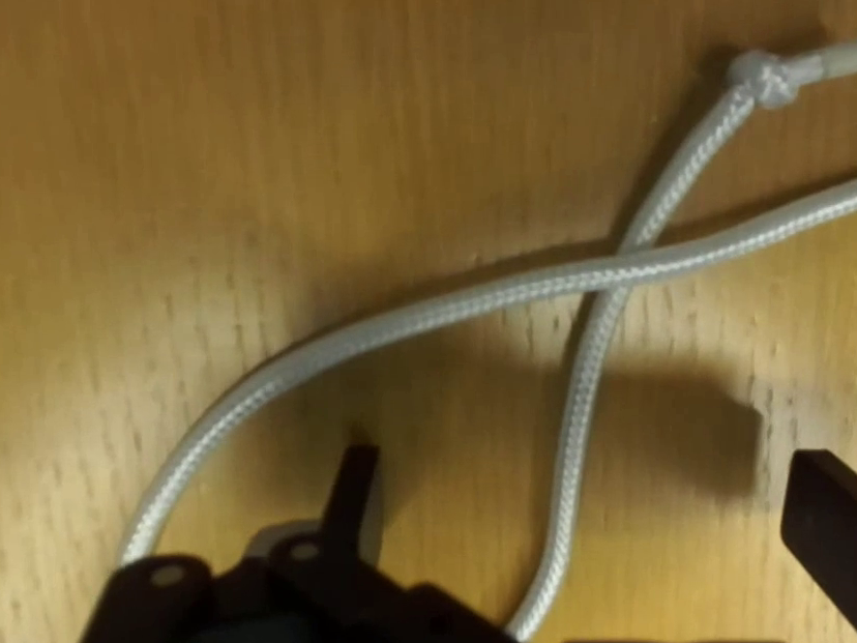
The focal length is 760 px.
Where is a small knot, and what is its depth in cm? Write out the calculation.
Position in the image: (759, 72)
Endpoints: (738, 57), (793, 99)
Span in pixels = √((793 - 738)² + (99 - 57)²) = 69 px
Actual span ≈ 1.3 cm
Distance from the camera = focal length × actual span / span in pixels = 760 × 1.3 / 69 = 14.3 cm
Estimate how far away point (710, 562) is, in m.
0.17
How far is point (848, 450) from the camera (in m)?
0.17
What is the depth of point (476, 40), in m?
0.14
